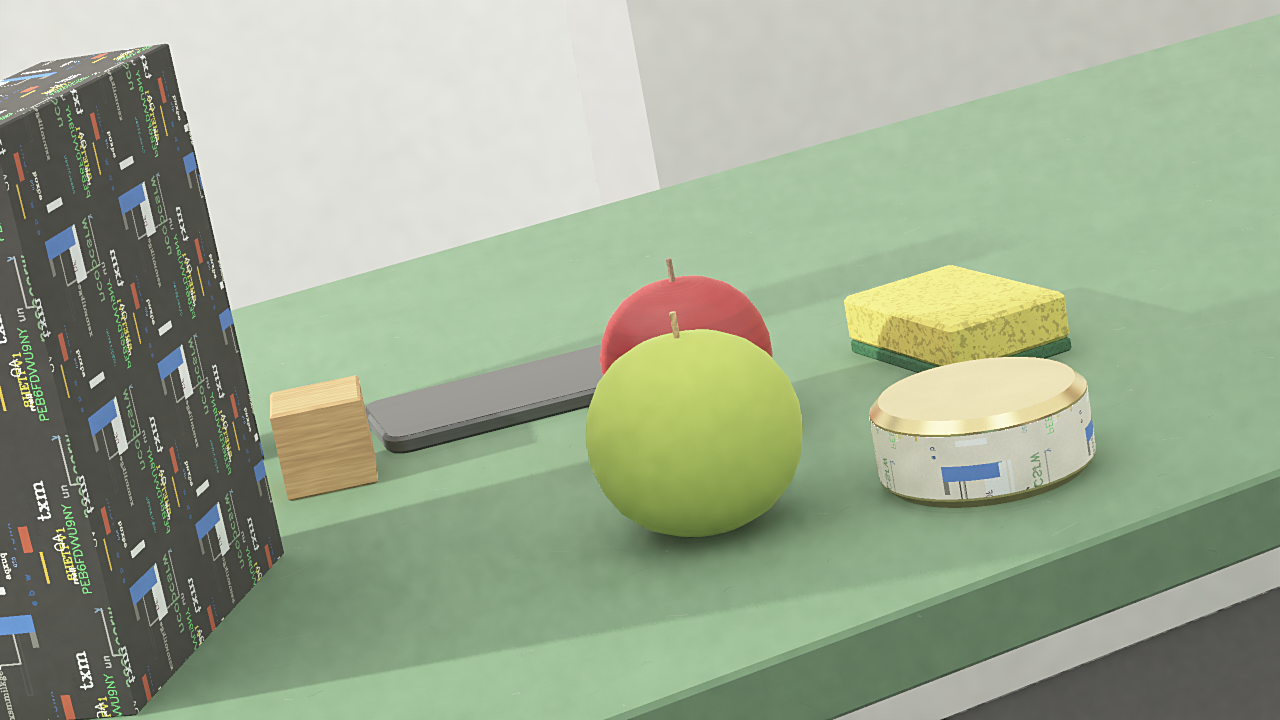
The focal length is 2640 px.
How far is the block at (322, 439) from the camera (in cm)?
119.8
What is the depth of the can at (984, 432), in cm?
100.1
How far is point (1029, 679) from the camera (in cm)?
301.8
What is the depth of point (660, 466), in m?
0.983
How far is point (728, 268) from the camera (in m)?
1.431
